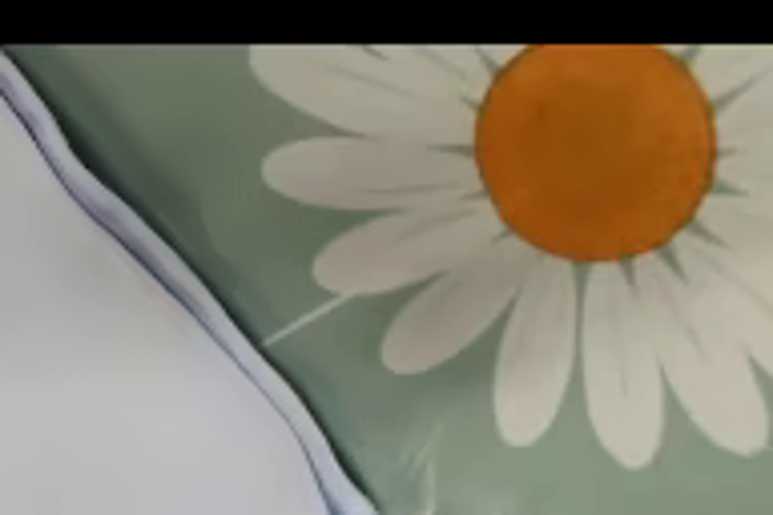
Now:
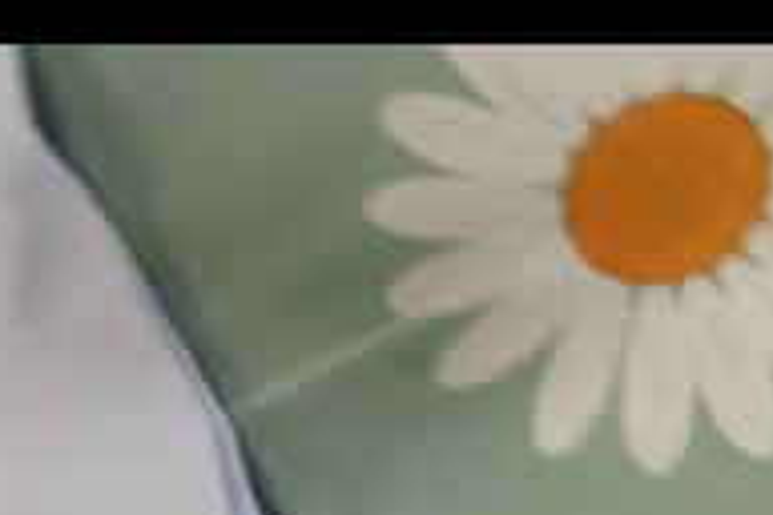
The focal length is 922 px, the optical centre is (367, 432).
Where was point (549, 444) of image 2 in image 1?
[515, 432]
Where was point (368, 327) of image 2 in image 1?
[316, 310]
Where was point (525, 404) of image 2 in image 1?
[485, 387]
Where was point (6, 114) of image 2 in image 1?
out of view
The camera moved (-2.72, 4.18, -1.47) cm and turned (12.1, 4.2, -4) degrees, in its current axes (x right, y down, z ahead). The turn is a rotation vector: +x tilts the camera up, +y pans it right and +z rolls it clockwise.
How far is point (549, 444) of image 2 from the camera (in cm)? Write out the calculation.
In image 1: (515, 432)
Lens distortion: small
Corrected for the turn = (515, 432) rotated by (-12.1, -4.2, 4) degrees = (442, 637)
Parallax in y = 637 − 444 = 193 px
Pixels from centre = 637 − 432 = 205 px
Depth = (focal length × move down − pixels from centre × move ahead) ÷ parallax = (922 × 4.18 − 205 × (-1.47)) ÷ 193 = (3853.96 − (-301.35)) ÷ 193 = 4155.31 ÷ 193 = 21.5 cm
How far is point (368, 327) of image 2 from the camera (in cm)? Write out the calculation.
In image 1: (316, 310)
Lens distortion: small
Corrected for the turn = (316, 310) rotated by (-12.1, -4.2, 4) degrees = (250, 500)
Parallax in y = 500 − 327 = 173 px
Pixels from centre = 500 − 432 = 68 px
Depth = (focal length × move down − pixels from centre × move ahead) ÷ parallax = (922 × 4.18 − 68 × (-1.47)) ÷ 173 = (3853.96 − (-99.96)) ÷ 173 = 3953.92 ÷ 173 = 22.9 cm
